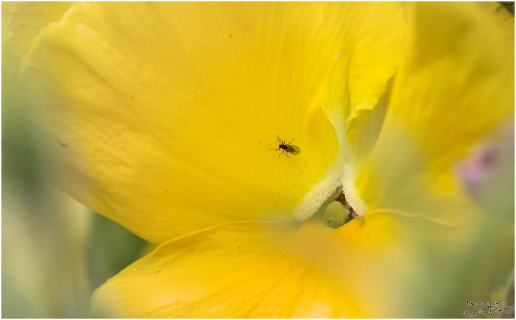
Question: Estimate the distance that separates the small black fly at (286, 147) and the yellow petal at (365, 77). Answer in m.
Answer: 0.010 meters

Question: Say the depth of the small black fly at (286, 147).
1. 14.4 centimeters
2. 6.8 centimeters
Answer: 2

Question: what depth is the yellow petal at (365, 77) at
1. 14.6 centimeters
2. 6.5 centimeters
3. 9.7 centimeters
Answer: 2

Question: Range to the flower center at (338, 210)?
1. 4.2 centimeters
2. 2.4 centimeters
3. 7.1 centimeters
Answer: 3

